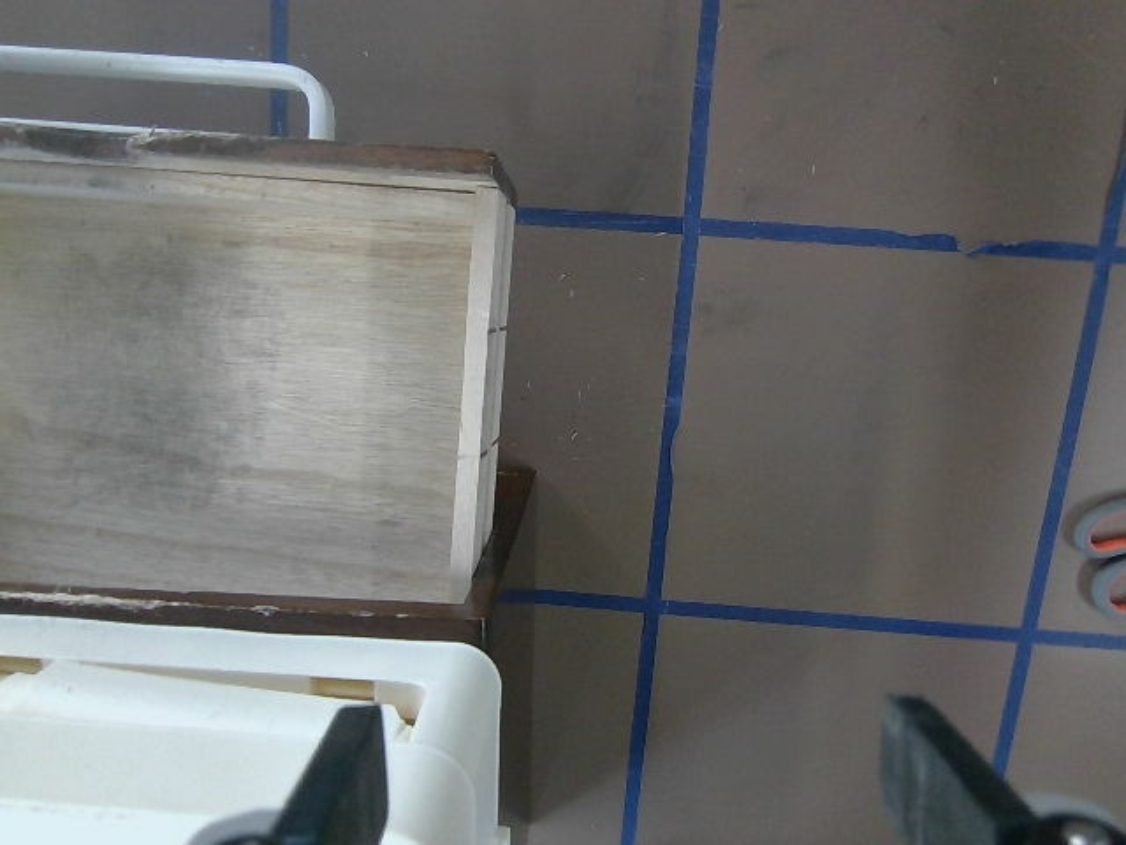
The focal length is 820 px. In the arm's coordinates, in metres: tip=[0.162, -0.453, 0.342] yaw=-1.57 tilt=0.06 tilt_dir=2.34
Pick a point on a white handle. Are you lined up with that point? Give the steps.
White handle: at (25, 60)
Going straight down, the gripper lands at: (615, 435)
Offset right in the image: about -0.241 m
Offset up in the image: about 0.185 m
Image right, in the arm's axes = (cos(yaw), sin(yaw)) = (cos(-1.57), sin(-1.57)) = (0.001, -1.000)
Image up, in the arm's axes = (-sin(yaw), cos(yaw)) = (1.000, 0.001)
Move = offset right * image right + offset up * image up = -0.241 * (0.001, -1.000) + 0.185 * (1.000, 0.001) = (0.185, 0.241) m
Goal = tip + move = (0.162, -0.453) + (0.185, 0.241) = (0.347, -0.212) m
Distance to move = sqrt(0.185^2 + 0.241^2) = 0.304 m
Lined up (within 0.02 m)? 0.304 >= 0.02, so no
